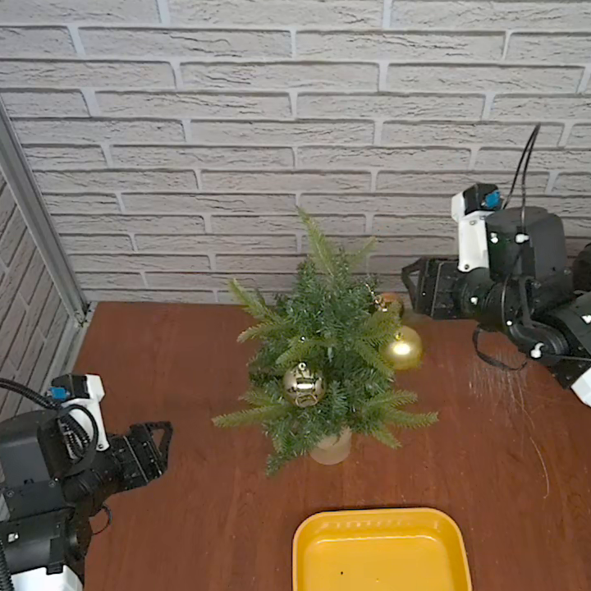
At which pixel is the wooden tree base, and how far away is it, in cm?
(333, 449), 97.8 cm
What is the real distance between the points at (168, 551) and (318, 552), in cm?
22.9
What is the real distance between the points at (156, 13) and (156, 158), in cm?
23.6
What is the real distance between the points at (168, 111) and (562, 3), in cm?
60.2
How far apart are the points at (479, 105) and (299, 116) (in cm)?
28.7
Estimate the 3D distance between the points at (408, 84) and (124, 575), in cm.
86.1
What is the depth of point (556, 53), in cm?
87.7
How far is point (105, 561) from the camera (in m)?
0.90
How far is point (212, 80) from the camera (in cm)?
91.2
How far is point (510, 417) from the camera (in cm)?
106.9
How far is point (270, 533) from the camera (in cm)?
92.3
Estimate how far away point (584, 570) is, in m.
0.90
